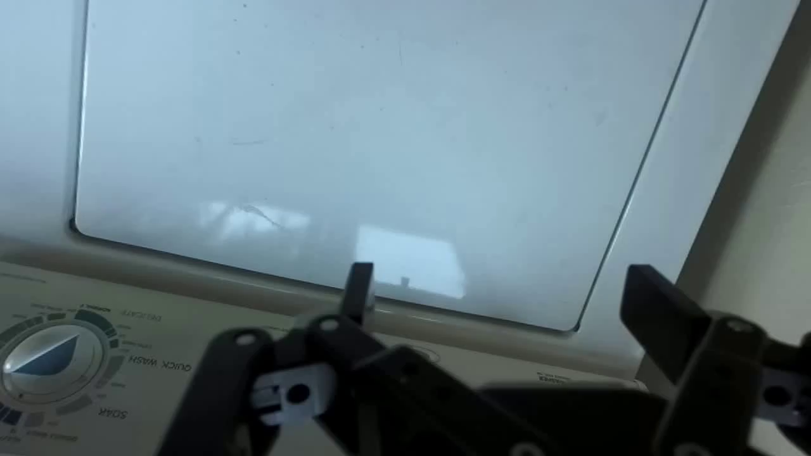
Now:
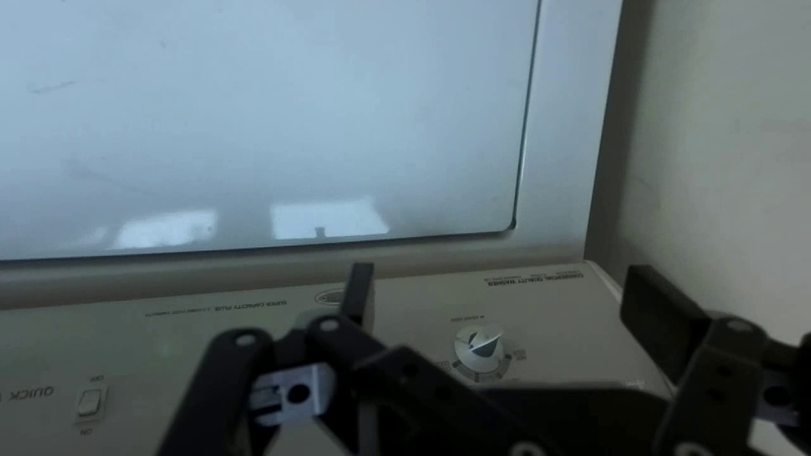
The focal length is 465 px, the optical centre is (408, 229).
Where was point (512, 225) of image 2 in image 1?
[575, 328]
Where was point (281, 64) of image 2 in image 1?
[416, 158]
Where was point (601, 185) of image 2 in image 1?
hidden
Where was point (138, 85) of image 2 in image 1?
[306, 153]
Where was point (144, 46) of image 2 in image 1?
[319, 126]
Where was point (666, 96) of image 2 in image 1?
[754, 253]
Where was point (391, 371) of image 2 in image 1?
on the gripper
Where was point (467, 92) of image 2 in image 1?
[564, 209]
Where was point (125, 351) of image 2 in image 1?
hidden
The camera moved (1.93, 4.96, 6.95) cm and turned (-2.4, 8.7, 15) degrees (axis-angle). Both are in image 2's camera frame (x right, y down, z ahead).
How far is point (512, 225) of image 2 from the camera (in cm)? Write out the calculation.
In image 1: (575, 328)
Lens distortion: small
With the camera's turn undone = (575, 328) rotated by (2.4, -8.7, -15) degrees = (515, 269)
Parallax in y = 269 - 225 = 44 px
Pixels from centre = 269 - 229 = 40 px
Depth = (focal length · move down - pixels from centre · move ahead) / parallax = (465 · 4.96 - 40 · 6.95) / 44 = (2306.4 - 278) / 44 = 2028.4 / 44 = 46.1 cm
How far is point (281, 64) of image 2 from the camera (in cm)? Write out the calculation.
In image 1: (416, 158)
Lens distortion: small
With the camera's turn undone = (416, 158) rotated by (2.4, -8.7, -15) degrees = (324, 147)
Parallax in y = 147 - 64 = 83 px
Pixels from centre = 147 - 229 = -82 px
Depth = (focal length · move down - pixels from centre · move ahead) / parallax = (465 · 4.96 - (-82) · 6.95) / 83 = (2306.4 - (-569.9)) / 83 = 2876.3 / 83 = 34.7 cm
